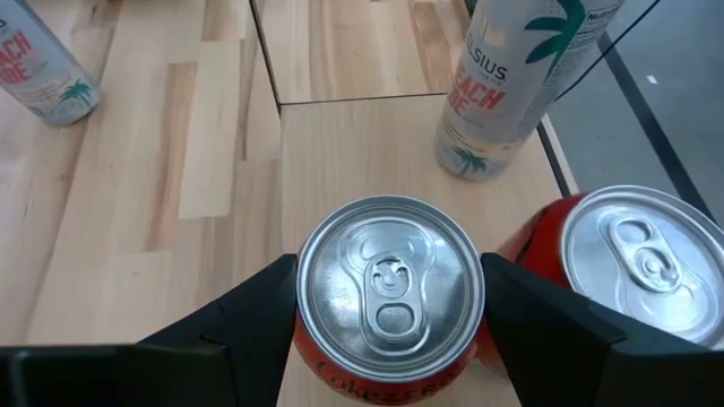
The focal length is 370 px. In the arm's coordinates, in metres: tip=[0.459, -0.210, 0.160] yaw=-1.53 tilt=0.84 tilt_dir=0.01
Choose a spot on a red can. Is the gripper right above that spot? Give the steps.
Red can: pixel (388, 296)
Where the gripper would land: (395, 268)
Offset right in the picture ≈ -0.002 m
Offset up in the picture ≈ -0.009 m
Picture right, in the arm's axes = (cos(yaw), sin(yaw)) = (cos(-1.53), sin(-1.53)) = (0.041, -0.999)
Picture up, in the arm's axes = (-sin(yaw), cos(yaw)) = (0.999, 0.041)
Move = offset right · picture right + offset up · picture up = -0.002 · (0.041, -0.999) + (-0.009) · (0.999, 0.041) = (-0.009, 0.002) m
Goal = tip + move = (0.459, -0.210) + (-0.009, 0.002) = (0.450, -0.208) m
Distance to move = √((-0.009)² + 0.002²) = 0.009 m
Lined up (within 0.02 m)? 0.009 < 0.02, so yes
